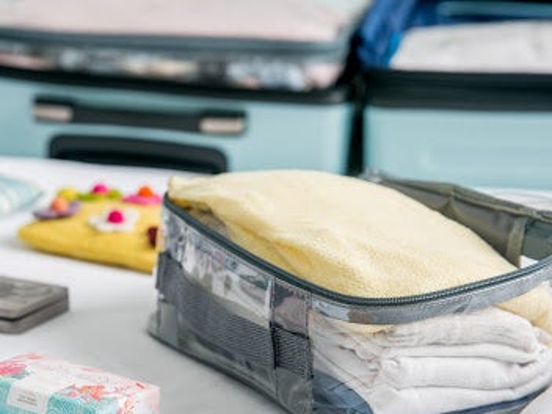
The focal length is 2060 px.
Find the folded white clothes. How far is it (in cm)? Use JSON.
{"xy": [435, 361], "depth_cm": 105.9}
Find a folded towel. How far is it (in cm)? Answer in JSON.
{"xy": [352, 236], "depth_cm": 110.9}
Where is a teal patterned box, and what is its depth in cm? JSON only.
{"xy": [61, 402], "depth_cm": 106.1}
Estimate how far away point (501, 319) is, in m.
1.070
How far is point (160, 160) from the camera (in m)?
1.629
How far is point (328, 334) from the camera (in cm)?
107.0
